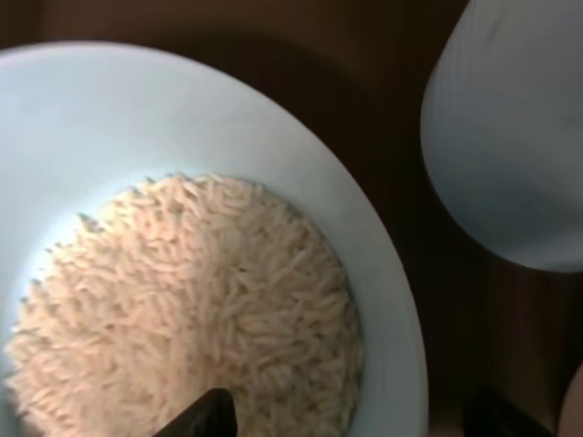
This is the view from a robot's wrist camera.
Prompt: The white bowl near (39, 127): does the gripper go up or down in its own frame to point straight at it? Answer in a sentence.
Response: To aim directly at the white bowl near (39, 127), the end effector must shift, in its own frame, up.

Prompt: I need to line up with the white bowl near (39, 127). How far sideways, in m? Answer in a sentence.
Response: Measured sideways from the fingers, the position of the white bowl near (39, 127) is 0.063 m to the left.

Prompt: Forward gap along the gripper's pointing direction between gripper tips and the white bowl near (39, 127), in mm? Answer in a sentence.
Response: Moving straight along its axis, the tool tip reaches the level of the white bowl near (39, 127) after 23 mm.

